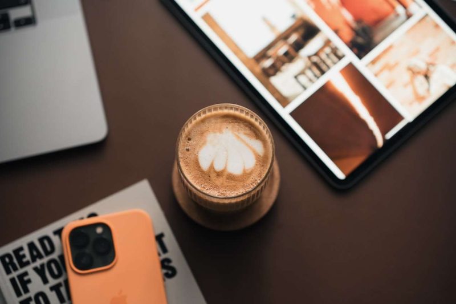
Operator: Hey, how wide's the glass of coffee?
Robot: 7.7 centimeters.
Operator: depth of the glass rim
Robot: 57.5 centimeters.
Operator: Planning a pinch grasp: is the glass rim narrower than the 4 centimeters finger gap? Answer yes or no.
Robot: No.
